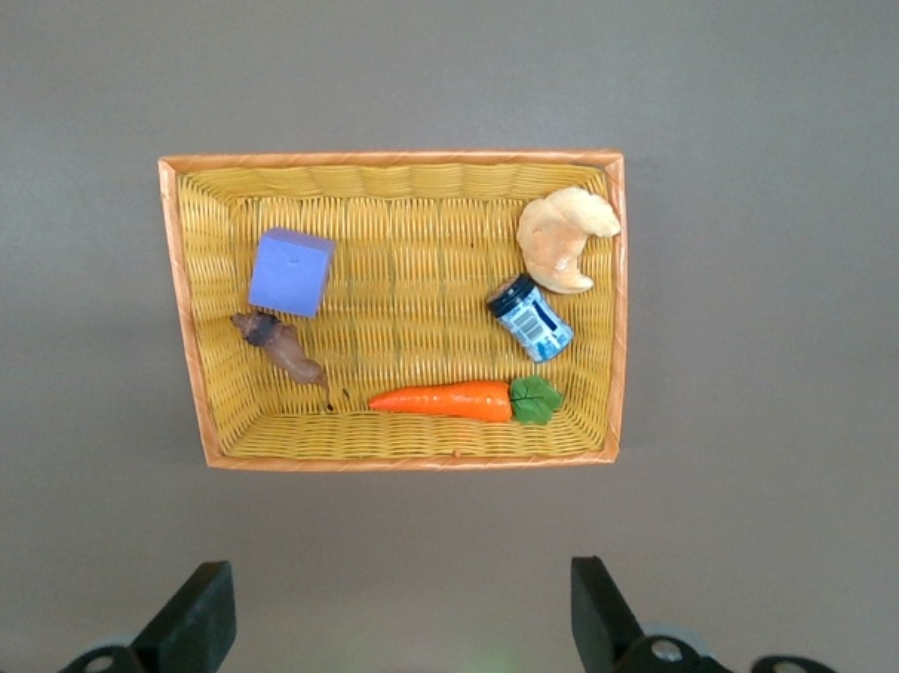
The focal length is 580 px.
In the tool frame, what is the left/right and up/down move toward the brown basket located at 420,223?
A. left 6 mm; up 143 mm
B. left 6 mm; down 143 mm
A.
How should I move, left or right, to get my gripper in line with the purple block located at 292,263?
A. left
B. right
A.
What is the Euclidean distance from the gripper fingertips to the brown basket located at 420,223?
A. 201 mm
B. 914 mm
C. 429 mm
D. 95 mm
C.
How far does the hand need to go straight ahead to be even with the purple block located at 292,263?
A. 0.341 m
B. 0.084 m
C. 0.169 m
A.
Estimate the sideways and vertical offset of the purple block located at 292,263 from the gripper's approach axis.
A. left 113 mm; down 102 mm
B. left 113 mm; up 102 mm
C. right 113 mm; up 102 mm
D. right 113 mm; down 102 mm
B.
